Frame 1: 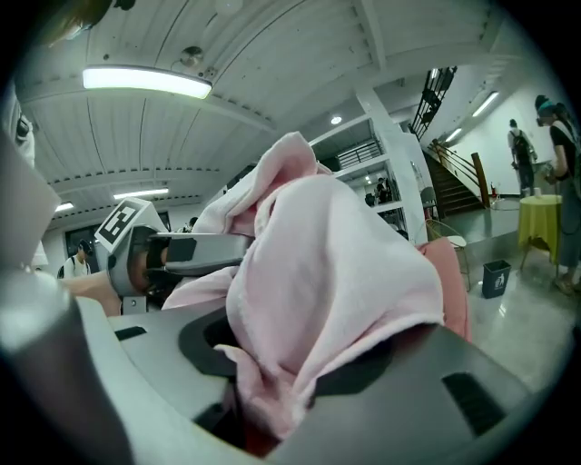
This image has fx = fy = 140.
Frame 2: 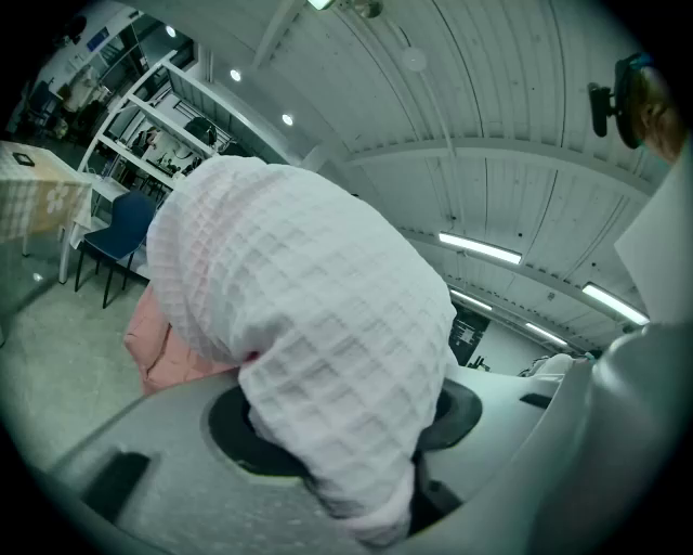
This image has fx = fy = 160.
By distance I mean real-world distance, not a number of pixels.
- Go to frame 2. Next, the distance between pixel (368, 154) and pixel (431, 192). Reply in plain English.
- The distance is about 1.05 meters.
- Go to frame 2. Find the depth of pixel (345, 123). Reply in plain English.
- 1.71 meters or so.
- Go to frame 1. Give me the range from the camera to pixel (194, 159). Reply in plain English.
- It's 2.29 meters away.
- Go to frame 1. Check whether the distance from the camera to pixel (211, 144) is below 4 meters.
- yes
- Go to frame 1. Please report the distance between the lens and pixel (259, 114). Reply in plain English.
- Around 1.78 meters.
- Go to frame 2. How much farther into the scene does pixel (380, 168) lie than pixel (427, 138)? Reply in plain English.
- Pixel (380, 168) is 0.89 meters farther back.
